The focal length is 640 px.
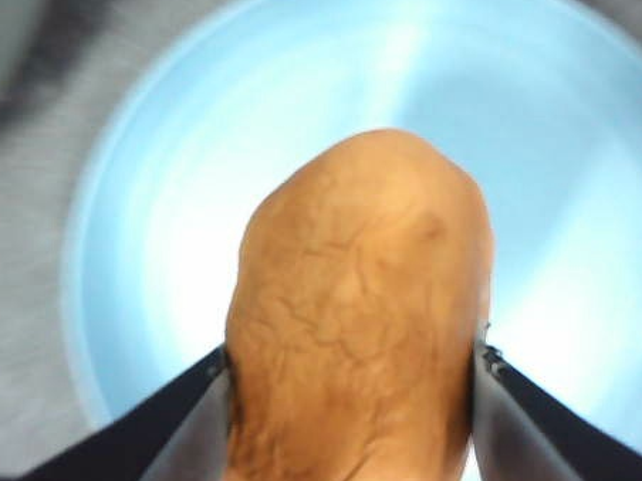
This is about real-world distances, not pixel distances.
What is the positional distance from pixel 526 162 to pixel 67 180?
0.499 ft

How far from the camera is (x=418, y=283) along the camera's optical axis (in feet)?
0.37

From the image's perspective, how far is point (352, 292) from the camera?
0.11 m

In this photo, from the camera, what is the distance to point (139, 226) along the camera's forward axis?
8.19 inches

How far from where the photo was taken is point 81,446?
0.09m

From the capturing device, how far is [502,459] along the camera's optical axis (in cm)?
10.9

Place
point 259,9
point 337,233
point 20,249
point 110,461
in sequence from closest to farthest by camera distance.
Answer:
point 110,461, point 337,233, point 259,9, point 20,249

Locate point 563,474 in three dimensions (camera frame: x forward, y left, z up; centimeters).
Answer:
(8.7, -3.3, -3.2)

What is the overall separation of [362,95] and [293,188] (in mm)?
86

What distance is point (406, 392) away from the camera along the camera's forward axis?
0.358 feet

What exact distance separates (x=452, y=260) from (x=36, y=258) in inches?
6.41

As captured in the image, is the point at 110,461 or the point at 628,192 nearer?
the point at 110,461

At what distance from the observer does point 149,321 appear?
21.5 cm

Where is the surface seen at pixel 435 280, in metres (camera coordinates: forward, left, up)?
(0.115, -0.021, -0.007)

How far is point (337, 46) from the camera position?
0.20m

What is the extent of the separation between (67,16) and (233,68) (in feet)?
0.20

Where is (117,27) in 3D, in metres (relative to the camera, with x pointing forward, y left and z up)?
(0.211, 0.066, 0.069)

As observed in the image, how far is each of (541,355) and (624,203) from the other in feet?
0.19

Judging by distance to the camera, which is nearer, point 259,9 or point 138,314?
point 259,9

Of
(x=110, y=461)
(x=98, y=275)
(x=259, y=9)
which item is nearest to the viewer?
(x=110, y=461)

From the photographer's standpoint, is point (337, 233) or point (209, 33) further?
point (209, 33)

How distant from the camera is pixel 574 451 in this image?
88mm

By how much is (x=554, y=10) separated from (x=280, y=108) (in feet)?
0.28
